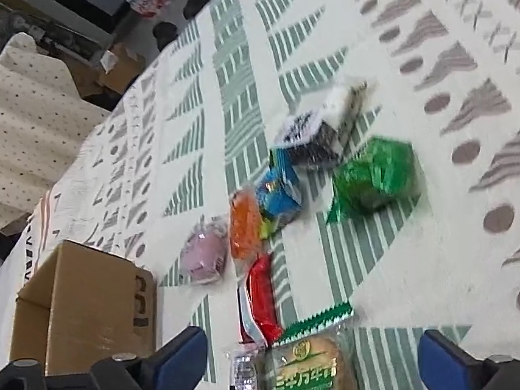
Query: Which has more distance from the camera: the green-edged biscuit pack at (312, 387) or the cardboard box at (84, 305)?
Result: the cardboard box
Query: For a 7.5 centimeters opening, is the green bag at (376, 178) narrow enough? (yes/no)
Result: yes
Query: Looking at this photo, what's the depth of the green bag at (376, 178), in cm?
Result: 23.9 centimeters
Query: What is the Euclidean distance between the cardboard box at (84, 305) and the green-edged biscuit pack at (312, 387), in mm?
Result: 213 millimeters
